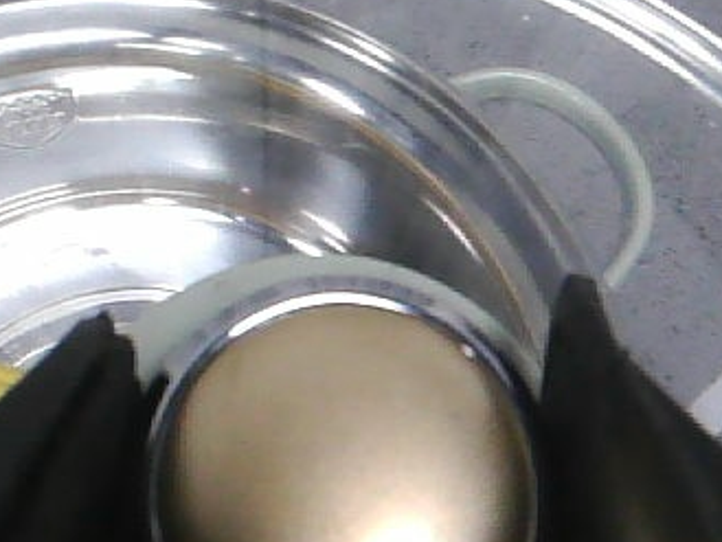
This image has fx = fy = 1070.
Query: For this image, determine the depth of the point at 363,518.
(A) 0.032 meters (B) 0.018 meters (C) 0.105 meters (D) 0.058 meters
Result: C
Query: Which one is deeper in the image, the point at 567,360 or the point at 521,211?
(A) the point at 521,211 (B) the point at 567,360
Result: A
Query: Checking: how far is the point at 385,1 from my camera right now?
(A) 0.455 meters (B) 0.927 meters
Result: A
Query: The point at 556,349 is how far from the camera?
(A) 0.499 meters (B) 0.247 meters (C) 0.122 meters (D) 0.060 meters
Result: C
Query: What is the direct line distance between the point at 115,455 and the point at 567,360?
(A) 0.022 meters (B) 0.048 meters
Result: B
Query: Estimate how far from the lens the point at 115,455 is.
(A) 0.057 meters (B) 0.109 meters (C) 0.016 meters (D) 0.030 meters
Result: B
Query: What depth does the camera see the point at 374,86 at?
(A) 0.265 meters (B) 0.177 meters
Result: A
